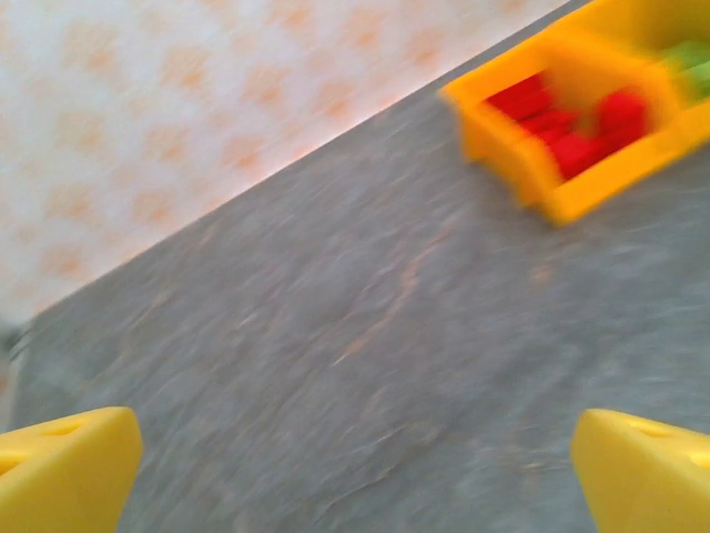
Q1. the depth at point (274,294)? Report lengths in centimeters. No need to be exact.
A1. 45

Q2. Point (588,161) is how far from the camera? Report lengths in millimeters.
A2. 377

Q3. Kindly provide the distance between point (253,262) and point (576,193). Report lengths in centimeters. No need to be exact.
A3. 33

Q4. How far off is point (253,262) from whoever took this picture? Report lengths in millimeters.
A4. 497

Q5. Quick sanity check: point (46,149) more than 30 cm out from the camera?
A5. yes

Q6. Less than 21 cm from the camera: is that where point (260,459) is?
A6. no

